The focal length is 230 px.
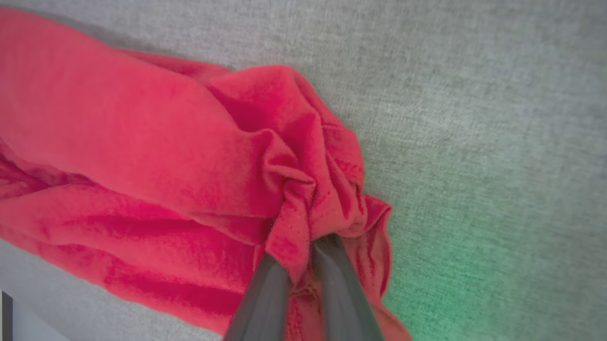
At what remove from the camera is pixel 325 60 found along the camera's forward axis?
8.4 centimetres

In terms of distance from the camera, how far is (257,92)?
8.1cm

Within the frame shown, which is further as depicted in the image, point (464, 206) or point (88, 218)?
point (88, 218)

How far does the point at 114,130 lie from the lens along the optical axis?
0.090 meters

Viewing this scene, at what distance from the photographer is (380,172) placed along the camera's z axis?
0.083 meters

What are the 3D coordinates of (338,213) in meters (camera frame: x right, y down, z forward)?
(0.011, 0.014, 0.073)

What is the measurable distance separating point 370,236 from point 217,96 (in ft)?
0.241

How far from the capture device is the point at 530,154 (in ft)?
0.239

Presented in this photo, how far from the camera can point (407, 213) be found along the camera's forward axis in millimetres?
82

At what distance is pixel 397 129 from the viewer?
8.1 centimetres

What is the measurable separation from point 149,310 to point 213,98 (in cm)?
11.9

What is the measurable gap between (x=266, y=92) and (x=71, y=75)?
86 mm

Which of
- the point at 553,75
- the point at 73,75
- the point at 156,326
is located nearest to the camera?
the point at 553,75

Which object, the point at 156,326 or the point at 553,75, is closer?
the point at 553,75

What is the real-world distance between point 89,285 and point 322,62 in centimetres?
17.5

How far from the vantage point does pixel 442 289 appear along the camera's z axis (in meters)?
0.082

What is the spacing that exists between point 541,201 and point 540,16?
0.059m

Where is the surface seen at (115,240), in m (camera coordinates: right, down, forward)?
(-0.084, 0.032, 0.103)

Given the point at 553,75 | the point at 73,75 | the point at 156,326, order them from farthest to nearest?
1. the point at 156,326
2. the point at 73,75
3. the point at 553,75

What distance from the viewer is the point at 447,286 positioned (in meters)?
0.082

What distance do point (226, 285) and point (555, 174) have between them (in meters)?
0.124

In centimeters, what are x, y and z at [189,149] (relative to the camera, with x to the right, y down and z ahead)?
(-3.9, -0.7, 8.2)

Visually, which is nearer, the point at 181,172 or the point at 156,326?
the point at 181,172
